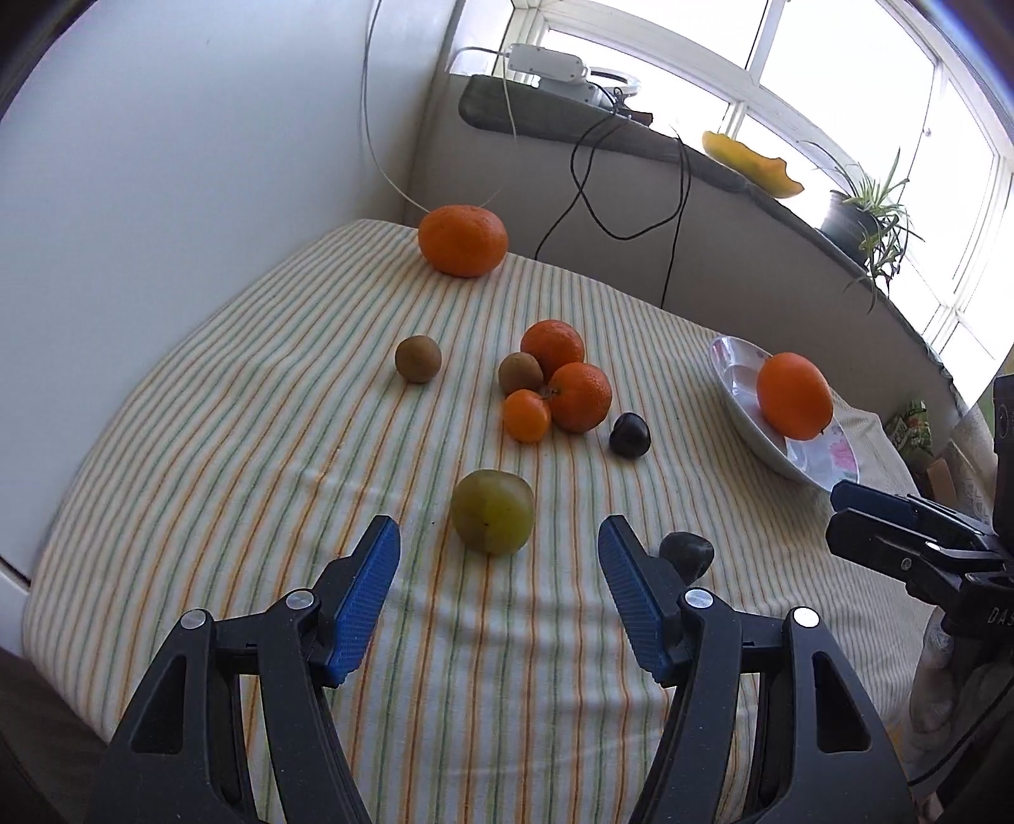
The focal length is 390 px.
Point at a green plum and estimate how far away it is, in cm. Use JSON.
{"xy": [493, 520], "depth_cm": 13.3}
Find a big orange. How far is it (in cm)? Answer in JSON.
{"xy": [794, 397], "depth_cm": 23.2}
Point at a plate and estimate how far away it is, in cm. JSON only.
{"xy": [739, 374], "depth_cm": 29.1}
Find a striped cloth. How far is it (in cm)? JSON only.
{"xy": [254, 444], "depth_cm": 14.7}
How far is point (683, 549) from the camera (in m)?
0.147
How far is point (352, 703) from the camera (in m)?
0.092
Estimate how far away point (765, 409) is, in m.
0.259
